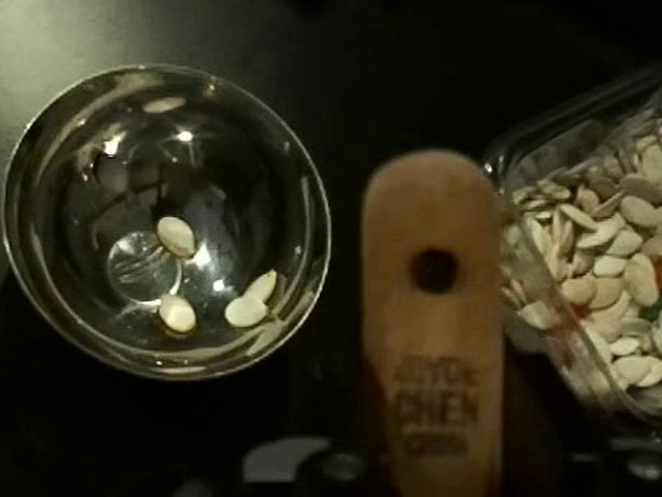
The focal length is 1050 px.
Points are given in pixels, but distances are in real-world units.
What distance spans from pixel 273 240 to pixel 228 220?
19mm

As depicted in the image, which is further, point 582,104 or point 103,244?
point 582,104

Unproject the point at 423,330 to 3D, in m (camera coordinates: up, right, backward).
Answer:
(-0.012, 0.013, -0.151)

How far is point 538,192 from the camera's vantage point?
18.91 inches

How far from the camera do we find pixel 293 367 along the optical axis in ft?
1.451

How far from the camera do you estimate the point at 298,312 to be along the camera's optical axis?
1.273 ft

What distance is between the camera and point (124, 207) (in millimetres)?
402

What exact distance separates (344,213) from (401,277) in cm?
32.4

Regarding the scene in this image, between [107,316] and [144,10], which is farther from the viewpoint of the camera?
[144,10]

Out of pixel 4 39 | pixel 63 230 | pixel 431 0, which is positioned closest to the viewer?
pixel 63 230

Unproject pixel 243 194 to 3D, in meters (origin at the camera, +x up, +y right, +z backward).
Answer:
(0.021, -0.034, -0.406)

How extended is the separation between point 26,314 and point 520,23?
289mm

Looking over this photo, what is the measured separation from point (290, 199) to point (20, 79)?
0.134m

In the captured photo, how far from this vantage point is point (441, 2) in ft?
1.747

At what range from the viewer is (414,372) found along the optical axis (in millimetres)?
151

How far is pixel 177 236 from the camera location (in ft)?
1.373

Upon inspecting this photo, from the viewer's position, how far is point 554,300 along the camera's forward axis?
1.512 ft

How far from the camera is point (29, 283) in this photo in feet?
1.149

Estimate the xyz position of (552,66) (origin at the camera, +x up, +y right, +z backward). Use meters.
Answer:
(0.090, 0.109, -0.542)

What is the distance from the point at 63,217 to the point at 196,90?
0.068 m

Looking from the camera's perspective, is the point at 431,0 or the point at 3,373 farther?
the point at 431,0

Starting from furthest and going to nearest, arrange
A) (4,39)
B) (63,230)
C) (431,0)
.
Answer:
(431,0) → (4,39) → (63,230)
